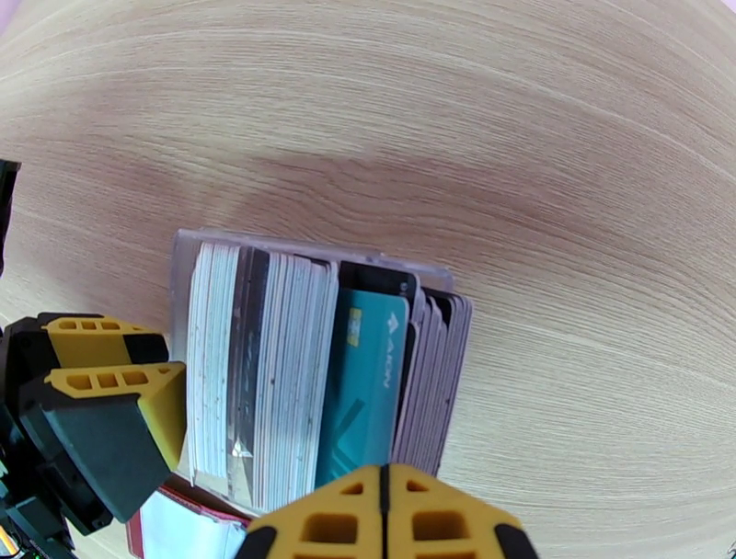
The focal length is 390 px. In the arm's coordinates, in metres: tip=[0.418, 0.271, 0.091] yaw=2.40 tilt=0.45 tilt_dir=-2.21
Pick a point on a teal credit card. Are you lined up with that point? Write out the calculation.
Teal credit card: at (369, 338)
Where the gripper would land: (394, 391)
Gap right in the picture ≈ -0.006 m
Gap up in the picture ≈ 0.036 m
Picture right, in the arm's axes = (cos(yaw), sin(yaw)) = (cos(2.40), sin(2.40)) = (-0.737, 0.675)
Picture up, in the arm's axes = (-sin(yaw), cos(yaw)) = (-0.675, -0.737)
Move = gap right * picture right + gap up * picture up = -0.006 * (-0.737, 0.675) + 0.036 * (-0.675, -0.737) = (-0.020, -0.031) m
Target = tip + move = (0.418, 0.271) + (-0.020, -0.031) = (0.398, 0.240) m
Distance to move = sqrt((-0.020)^2 + (-0.031)^2) = 0.037 m
Lined up (within 0.02 m)? 0.037 >= 0.02, so no
